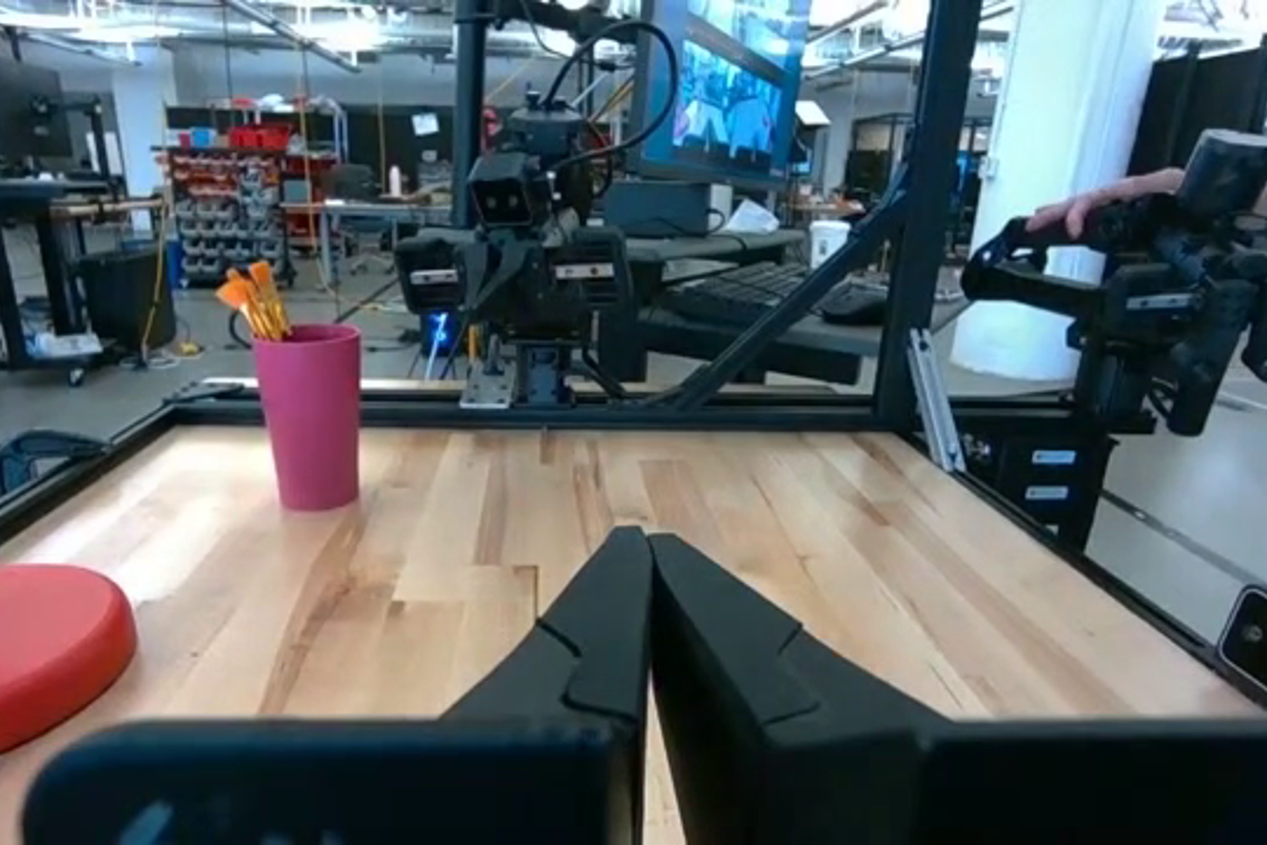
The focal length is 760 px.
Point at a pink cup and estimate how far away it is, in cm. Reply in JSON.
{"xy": [313, 362], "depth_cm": 42.7}
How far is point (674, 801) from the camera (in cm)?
26.8
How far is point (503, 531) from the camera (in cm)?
43.5
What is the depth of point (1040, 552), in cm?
42.5
